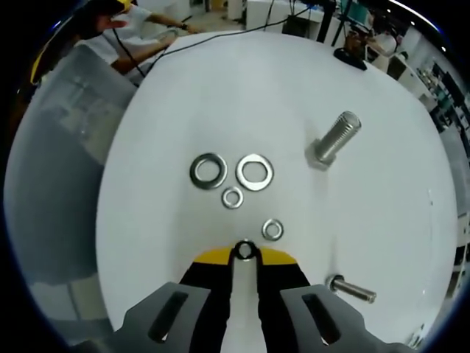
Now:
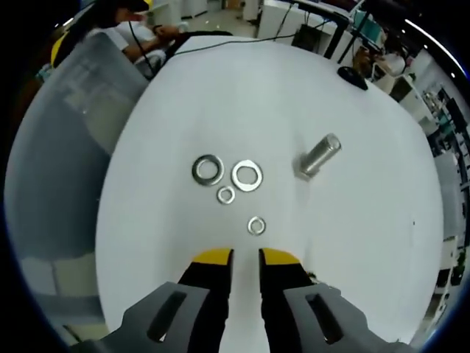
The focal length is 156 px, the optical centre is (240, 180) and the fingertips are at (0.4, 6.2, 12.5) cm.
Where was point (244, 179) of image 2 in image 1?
[251, 177]
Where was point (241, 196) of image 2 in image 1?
[251, 197]
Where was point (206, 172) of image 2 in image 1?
[207, 174]
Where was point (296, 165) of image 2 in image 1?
[309, 154]
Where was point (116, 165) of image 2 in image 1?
[110, 173]
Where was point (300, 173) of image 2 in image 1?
[315, 162]
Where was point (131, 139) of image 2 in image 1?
[123, 146]
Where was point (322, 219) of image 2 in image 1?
[345, 211]
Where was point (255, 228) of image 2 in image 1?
[271, 232]
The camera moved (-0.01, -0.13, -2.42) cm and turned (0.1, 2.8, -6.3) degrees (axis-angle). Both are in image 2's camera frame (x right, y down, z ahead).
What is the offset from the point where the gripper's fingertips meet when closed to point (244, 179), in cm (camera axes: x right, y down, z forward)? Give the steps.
Match in image 1: (251, 177)
Lens distortion: small
With the camera's turn undone = (251, 177) rotated by (-0.1, -2.8, 6.3) degrees = (244, 178)
Parallax in y = 178 - 179 = -1 px, too small to triangulate
Depth: about 16.7 cm
Right of the camera = (x - centre x) * depth / focal length = (244 - 240) * 16.7 / 156 = 0.4 cm
Down from the camera = (y - centre y) * depth / focal length = (179 - 180) * 16.7 / 156 = -0.1 cm
From the fingertips = (right, down, depth) - fingertips = (0.4, -0.1, 16.7) - (0.4, 6.2, 12.5) = (0.0, -6.3, 4.2) cm
Would closing now pinch that exact spot? no
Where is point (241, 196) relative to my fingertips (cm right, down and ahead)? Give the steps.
Match in image 1: (251, 197)
Lens distortion: small
With the camera's turn undone = (251, 197) rotated by (-0.1, -2.8, 6.3) degrees = (241, 198)
Parallax in y = 198 - 196 = 2 px, too small to triangulate
Depth: about 16.1 cm
Right of the camera = (x - centre x) * depth / focal length = (241 - 240) * 16.1 / 156 = 0.1 cm
Down from the camera = (y - centre y) * depth / focal length = (196 - 180) * 16.1 / 156 = 1.7 cm
From the fingertips = (right, down, depth) - fingertips = (0.1, 1.7, 16.1) - (0.4, 6.2, 12.5) = (-0.3, -4.5, 3.6) cm
Would closing now pinch that exact spot? no
